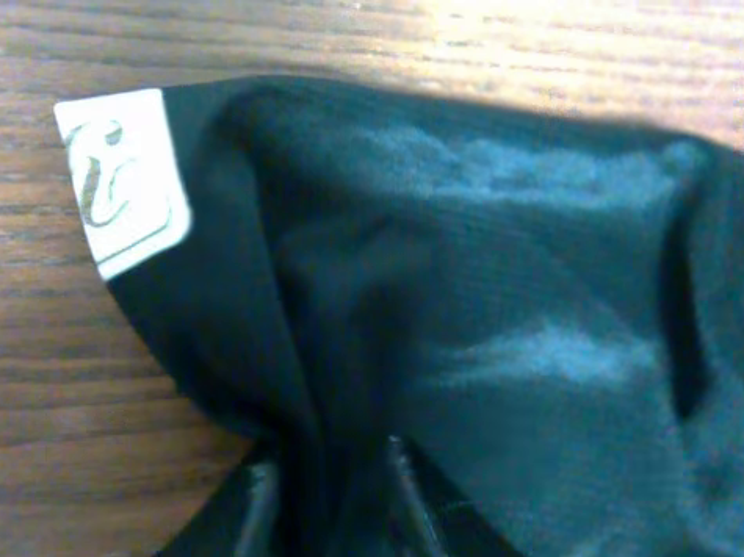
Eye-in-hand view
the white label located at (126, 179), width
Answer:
2.0cm
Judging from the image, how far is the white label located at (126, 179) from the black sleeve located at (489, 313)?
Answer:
7.8cm
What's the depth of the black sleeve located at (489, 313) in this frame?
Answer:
10.8cm
